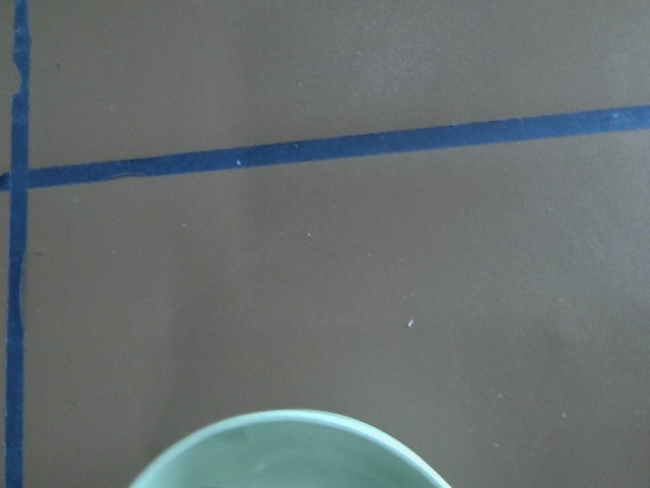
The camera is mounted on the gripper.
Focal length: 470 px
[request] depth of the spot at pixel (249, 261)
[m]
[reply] 0.21 meters
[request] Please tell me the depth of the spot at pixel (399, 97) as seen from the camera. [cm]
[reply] 21 centimeters
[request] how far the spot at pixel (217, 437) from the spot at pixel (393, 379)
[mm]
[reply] 77 millimeters
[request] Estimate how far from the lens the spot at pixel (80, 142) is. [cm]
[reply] 23 centimeters
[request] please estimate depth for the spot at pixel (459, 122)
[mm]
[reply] 207 millimeters
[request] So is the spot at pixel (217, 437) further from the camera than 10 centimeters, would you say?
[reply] yes
